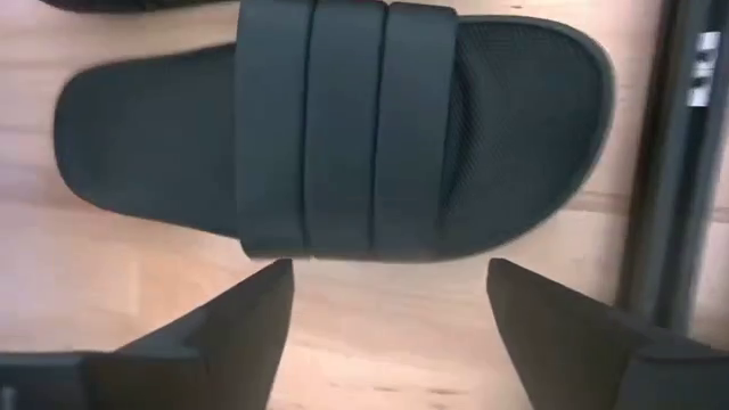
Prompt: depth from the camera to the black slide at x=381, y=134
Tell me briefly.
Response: About 13.7 cm from the camera.

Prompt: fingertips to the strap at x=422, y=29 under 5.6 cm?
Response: No

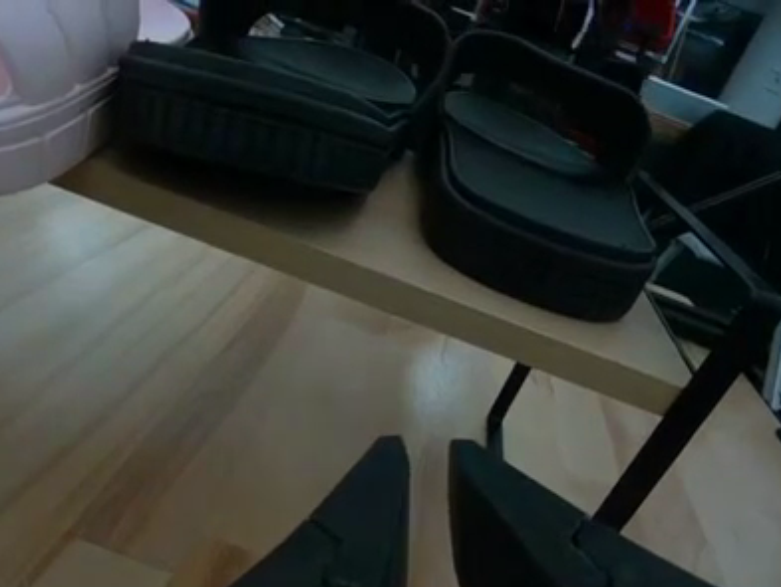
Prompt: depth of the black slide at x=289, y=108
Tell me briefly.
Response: About 20.4 cm from the camera.

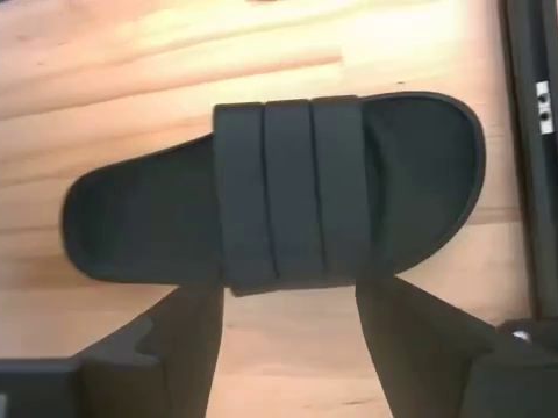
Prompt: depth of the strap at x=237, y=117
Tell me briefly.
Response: About 20.0 cm from the camera.

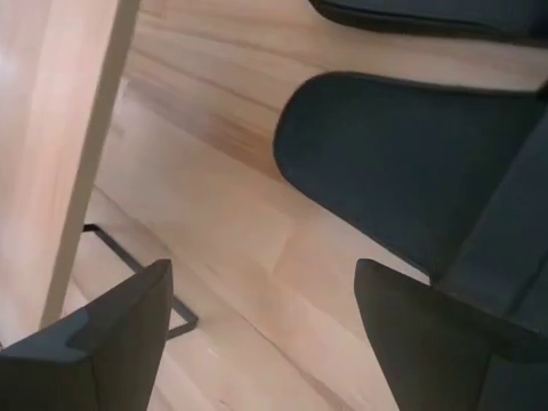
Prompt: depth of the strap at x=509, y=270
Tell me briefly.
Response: About 14.5 cm from the camera.

